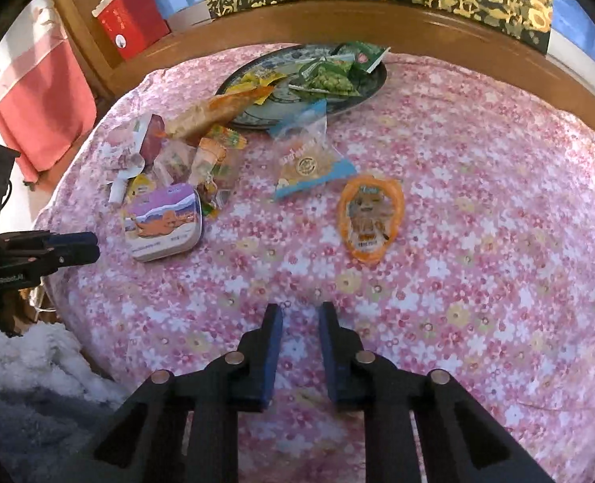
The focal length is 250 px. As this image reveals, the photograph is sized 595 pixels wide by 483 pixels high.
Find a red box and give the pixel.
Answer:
(130,21)

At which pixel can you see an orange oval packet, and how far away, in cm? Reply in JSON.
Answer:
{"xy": [370, 216], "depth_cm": 12.3}

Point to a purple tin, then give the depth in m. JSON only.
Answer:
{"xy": [165, 219], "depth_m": 0.144}

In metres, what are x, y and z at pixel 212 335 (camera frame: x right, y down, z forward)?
(-0.045, 0.049, 0.117)

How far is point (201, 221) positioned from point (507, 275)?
0.193 metres

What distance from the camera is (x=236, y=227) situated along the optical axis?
0.487 feet

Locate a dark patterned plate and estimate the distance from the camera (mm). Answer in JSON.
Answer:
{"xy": [376, 82], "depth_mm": 179}

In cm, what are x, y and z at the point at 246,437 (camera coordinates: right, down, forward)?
(-2.2, 8.2, 7.8)

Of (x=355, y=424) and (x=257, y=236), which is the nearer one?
(x=355, y=424)

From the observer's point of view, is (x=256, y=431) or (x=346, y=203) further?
(x=346, y=203)

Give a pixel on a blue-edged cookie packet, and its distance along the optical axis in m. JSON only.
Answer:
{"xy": [308, 160], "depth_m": 0.148}

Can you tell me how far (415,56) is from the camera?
186 millimetres

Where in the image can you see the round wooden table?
[462, 24]

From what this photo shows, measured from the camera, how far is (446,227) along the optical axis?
0.396 feet

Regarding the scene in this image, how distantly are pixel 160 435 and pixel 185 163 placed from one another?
0.177 metres

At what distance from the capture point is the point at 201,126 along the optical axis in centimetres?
16.0

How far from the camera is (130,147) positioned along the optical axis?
0.184 meters

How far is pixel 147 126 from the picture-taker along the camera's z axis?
0.619 ft

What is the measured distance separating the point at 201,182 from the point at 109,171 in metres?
0.141

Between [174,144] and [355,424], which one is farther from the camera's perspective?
[174,144]

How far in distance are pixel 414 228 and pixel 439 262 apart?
0.024m

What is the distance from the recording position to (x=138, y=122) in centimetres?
19.1

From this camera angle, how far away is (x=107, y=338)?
0.112 m
